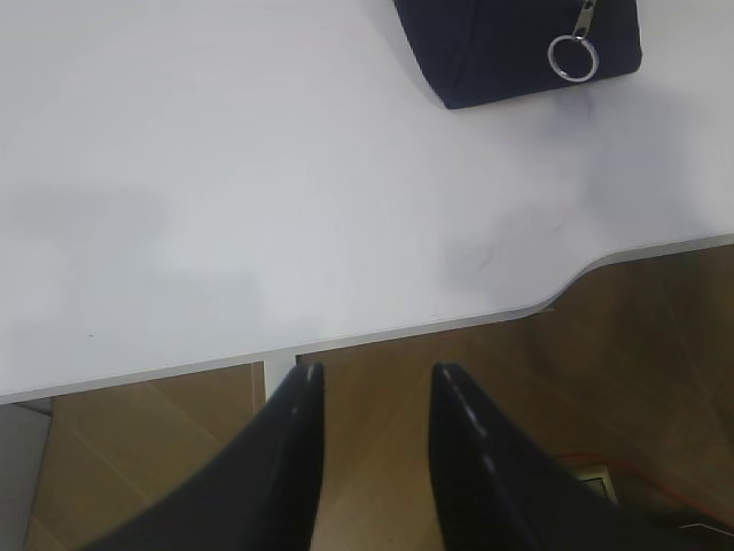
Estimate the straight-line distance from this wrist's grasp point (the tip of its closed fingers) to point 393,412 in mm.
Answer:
995

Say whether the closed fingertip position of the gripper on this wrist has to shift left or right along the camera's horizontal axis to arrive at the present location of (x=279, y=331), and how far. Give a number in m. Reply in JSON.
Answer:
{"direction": "left", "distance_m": 0.055}

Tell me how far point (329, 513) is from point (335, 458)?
0.305ft

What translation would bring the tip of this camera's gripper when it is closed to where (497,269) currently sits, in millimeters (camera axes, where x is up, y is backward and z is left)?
(28, -220, -76)

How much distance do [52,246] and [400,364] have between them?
0.822 meters

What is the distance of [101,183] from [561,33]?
311 millimetres

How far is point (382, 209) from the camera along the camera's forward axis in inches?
14.33

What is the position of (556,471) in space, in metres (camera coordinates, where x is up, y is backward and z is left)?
(-0.030, -0.078, -0.026)

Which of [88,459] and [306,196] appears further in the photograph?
[88,459]

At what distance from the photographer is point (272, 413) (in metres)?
0.094

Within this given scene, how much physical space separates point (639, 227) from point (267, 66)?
0.283 m

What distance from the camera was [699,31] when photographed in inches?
16.13

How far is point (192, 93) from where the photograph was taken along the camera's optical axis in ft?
1.375

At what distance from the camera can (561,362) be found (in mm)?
1088

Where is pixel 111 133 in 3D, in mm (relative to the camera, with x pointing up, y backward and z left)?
(88, -408, 183)

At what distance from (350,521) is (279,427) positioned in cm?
102.9

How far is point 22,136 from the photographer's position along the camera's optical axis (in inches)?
16.23

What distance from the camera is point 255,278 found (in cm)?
34.9

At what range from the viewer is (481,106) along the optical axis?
395 mm

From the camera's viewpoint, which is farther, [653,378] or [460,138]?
[653,378]

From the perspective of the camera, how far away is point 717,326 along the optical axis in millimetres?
1103

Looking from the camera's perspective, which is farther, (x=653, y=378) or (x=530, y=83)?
(x=653, y=378)

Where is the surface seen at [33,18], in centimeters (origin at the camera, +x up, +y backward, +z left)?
(19.6, -46.7, 27.4)

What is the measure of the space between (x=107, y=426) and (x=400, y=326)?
0.965 m

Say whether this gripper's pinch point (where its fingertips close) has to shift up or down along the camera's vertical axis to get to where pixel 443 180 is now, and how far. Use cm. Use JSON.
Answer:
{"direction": "up", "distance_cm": 8.5}
